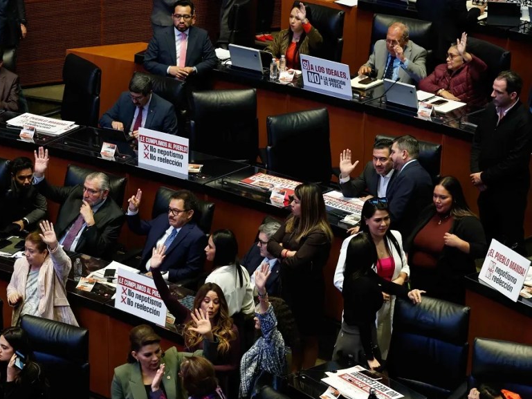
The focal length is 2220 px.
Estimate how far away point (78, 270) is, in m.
13.914
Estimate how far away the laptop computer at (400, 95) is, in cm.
1634.4
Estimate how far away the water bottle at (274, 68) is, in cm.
1804.7
